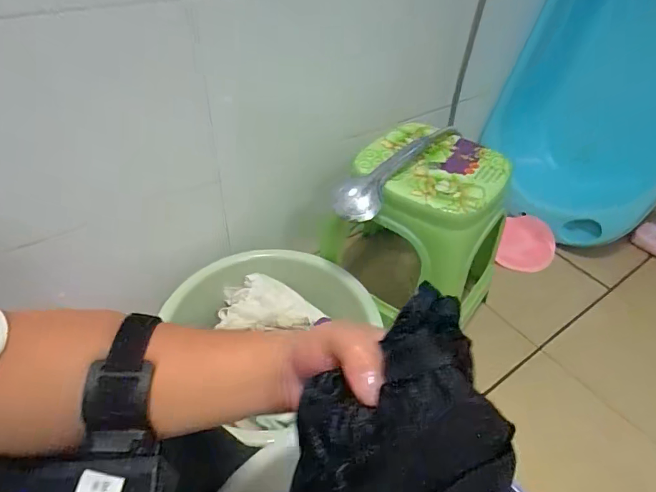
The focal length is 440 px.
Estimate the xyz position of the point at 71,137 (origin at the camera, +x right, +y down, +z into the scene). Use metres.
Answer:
(-0.389, -0.164, 0.665)

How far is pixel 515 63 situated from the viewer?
99.8 centimetres

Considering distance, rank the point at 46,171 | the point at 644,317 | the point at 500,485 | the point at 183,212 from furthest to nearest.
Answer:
the point at 644,317, the point at 183,212, the point at 46,171, the point at 500,485

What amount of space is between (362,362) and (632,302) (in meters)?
1.03

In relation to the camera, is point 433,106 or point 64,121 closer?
point 64,121

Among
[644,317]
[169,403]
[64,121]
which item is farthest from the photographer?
[644,317]

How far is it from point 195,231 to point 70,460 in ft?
2.08

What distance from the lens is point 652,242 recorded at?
106.2cm

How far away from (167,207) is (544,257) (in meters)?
0.87

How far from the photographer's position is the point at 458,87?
991 mm

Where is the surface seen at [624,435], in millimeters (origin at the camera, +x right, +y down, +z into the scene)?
(519, 331, 762)

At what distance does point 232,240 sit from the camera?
0.89 metres

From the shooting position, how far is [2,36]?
50.7cm

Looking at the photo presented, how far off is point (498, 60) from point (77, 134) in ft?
2.85

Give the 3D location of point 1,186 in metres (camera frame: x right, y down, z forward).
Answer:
(-0.538, -0.098, 0.726)

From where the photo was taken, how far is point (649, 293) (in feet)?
3.24

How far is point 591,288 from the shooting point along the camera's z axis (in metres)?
1.00

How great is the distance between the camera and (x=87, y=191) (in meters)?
0.75

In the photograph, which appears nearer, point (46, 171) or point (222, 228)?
point (46, 171)

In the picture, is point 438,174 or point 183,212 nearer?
point 438,174

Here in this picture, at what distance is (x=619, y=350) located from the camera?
34.74 inches

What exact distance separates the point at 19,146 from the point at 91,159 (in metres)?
0.10

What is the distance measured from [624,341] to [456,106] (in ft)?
2.04
